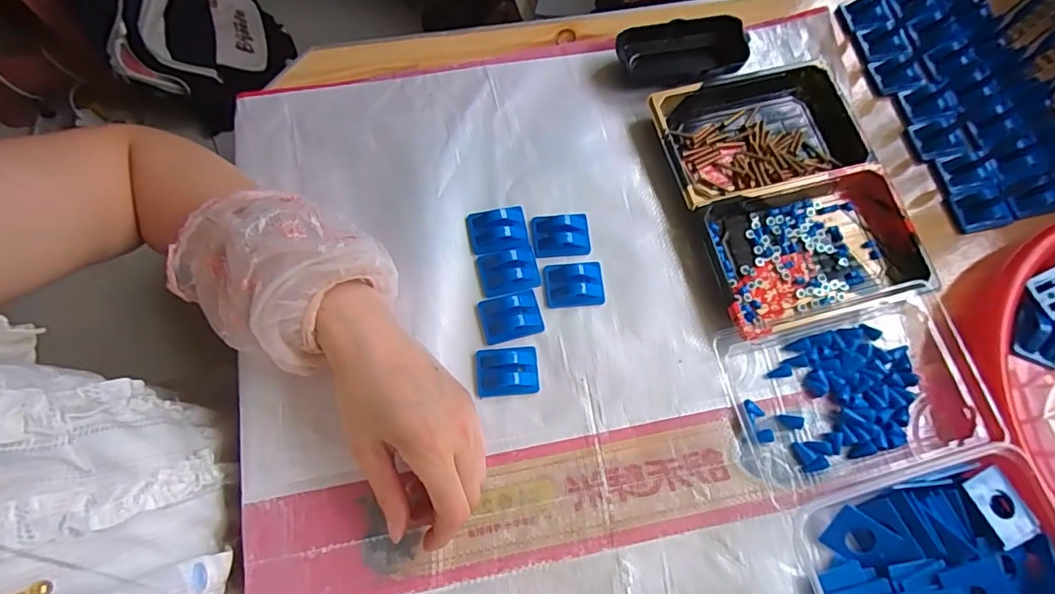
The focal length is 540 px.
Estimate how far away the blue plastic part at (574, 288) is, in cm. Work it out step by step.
Edge pixels: (544, 285), (603, 285)
Physical size ≈ 4.5 cm
Apparent size = 603 - 544 = 59 px
Distance from the camera = focal length × physical size / apparent size = 540 × 4.5 / 59 = 41.2 cm
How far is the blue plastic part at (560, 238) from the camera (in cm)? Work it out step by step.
Edge pixels: (531, 235), (589, 235)
Physical size ≈ 4.5 cm
Apparent size = 589 - 531 = 58 px
Distance from the camera = focal length × physical size / apparent size = 540 × 4.5 / 58 = 41.9 cm
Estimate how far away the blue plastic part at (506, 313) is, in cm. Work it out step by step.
Edge pixels: (479, 325), (540, 310)
Physical size ≈ 4.6 cm
Apparent size = √((540 - 479)² + (325 - 310)²) = 63 px
Distance from the camera = focal length × physical size / apparent size = 540 × 4.6 / 63 = 39.4 cm
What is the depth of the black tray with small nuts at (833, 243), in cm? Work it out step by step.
Edge pixels: (718, 278), (910, 222)
Physical size ≈ 15.2 cm
Apparent size = √((910 - 718)² + (278 - 222)²) = 200 px
Distance from the camera = focal length × physical size / apparent size = 540 × 15.2 / 200 = 41.0 cm
